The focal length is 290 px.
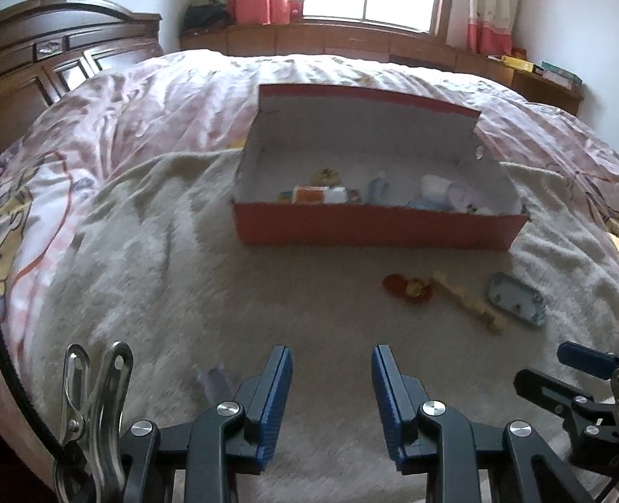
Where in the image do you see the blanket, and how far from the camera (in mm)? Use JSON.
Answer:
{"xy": [152, 263], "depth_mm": 231}

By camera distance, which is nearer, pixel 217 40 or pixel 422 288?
pixel 422 288

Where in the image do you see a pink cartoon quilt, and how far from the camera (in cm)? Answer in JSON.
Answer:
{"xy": [109, 115], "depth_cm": 46.1}

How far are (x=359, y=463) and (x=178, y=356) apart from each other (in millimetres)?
139

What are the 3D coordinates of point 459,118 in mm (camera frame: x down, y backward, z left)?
(-173, -309, -184)

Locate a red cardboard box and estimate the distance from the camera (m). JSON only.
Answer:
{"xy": [376, 232], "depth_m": 0.241}

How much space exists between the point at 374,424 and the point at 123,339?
187 millimetres

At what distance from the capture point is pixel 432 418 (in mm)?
66

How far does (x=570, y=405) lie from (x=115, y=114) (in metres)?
0.768

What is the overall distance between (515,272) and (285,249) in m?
0.229

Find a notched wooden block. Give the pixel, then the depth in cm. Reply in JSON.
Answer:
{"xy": [469, 301], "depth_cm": 21.2}

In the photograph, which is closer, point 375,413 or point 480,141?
point 375,413

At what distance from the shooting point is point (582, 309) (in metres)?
0.213

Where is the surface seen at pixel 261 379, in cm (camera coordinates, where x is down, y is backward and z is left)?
(4.3, -9.3, 1.7)

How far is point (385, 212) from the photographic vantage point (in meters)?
0.223

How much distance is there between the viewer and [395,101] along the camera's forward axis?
305 millimetres

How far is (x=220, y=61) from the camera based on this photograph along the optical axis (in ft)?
3.324

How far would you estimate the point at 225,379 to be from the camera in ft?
0.580

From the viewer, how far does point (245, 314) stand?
211 mm

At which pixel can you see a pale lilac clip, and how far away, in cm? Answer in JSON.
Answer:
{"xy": [214, 380], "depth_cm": 17.2}

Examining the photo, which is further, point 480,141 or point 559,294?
point 480,141

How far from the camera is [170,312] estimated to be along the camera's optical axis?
0.202 m
